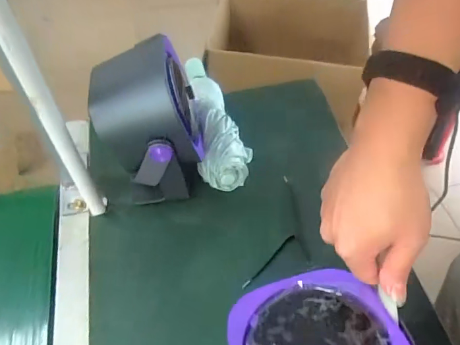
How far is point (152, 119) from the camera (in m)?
0.46
